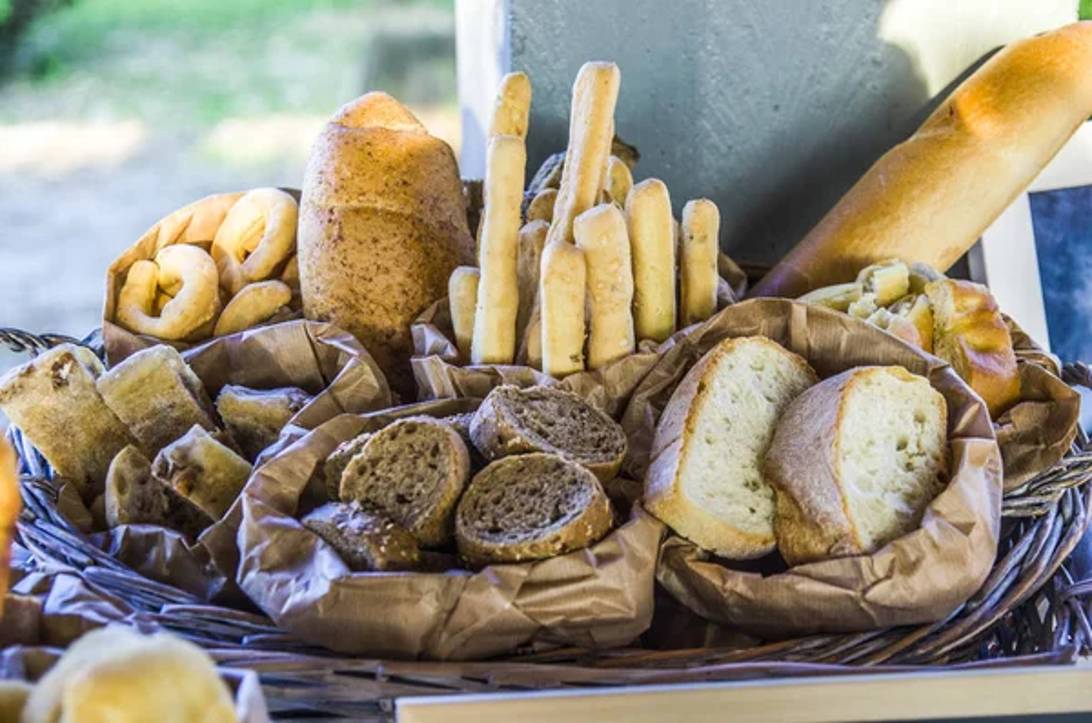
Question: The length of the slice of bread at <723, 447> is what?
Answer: 12.0cm

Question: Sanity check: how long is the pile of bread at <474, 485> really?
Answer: 18.0cm

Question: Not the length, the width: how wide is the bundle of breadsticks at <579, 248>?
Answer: 19.0cm

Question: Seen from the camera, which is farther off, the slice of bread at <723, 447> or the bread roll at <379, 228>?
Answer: the bread roll

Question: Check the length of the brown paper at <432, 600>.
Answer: 21.3cm

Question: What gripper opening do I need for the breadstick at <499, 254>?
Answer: 2.3cm

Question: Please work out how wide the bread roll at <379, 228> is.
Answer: 11.2cm

